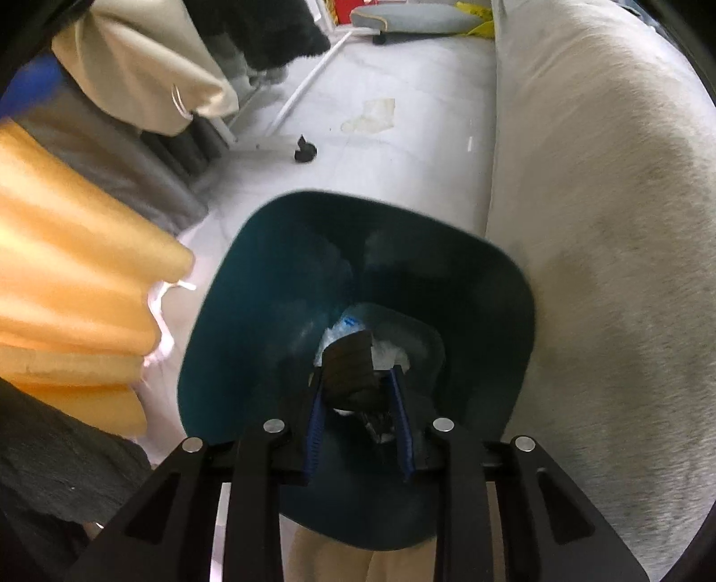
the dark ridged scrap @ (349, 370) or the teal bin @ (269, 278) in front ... the dark ridged scrap
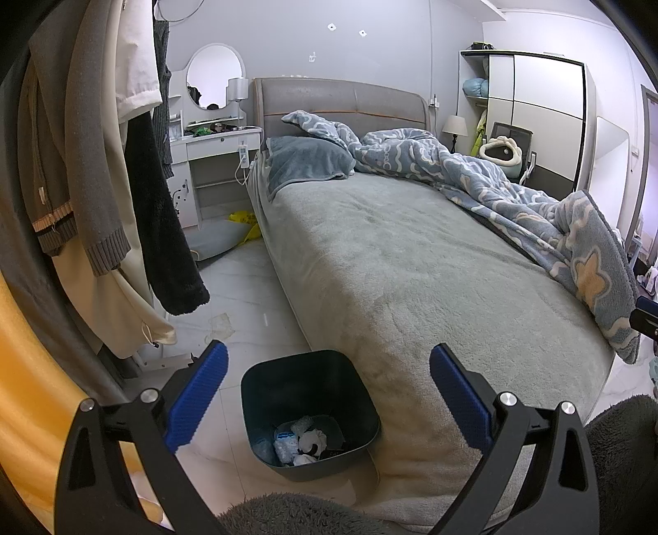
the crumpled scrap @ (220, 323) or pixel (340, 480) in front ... pixel (340, 480)
